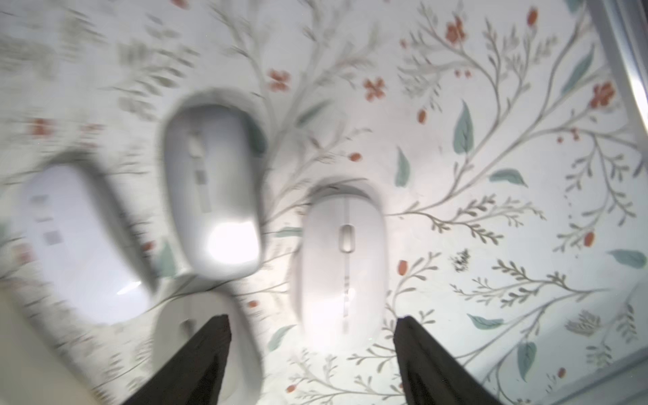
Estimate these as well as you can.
Along the tool's pointing axis, how far past the tip is the white mouse located at [343, 277]?
A. 3.9 inches
B. 1.9 inches
B
gripper to the white mouse located at [343, 277]: go left or go right?
A. right
B. left
A
